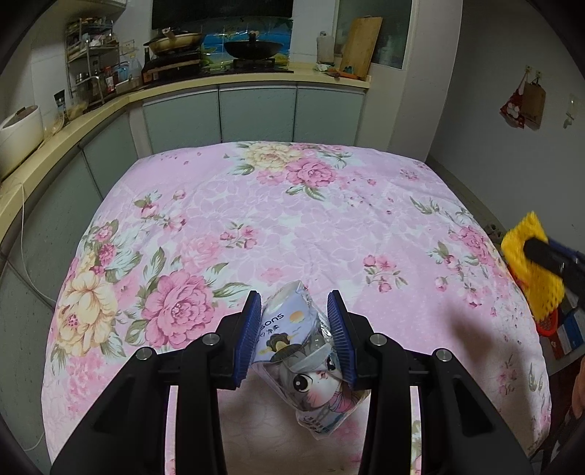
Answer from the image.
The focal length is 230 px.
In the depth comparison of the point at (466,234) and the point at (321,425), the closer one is the point at (321,425).
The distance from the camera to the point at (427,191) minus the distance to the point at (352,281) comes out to 13 cm.
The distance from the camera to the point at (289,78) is 85 cm.
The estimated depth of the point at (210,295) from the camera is 20 cm.
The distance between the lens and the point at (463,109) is 143 cm.
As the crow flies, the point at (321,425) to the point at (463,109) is 257 cm.
